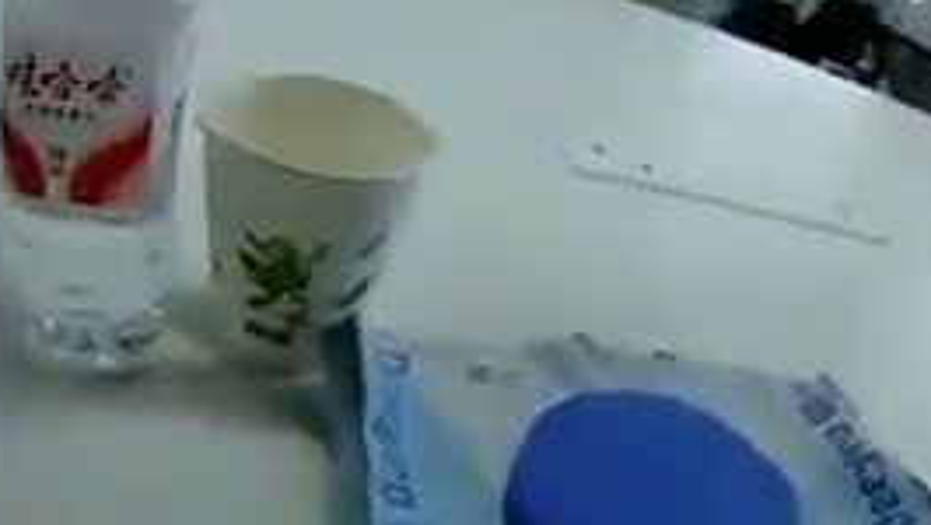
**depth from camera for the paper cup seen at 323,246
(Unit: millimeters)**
209

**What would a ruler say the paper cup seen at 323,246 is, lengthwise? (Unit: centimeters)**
9

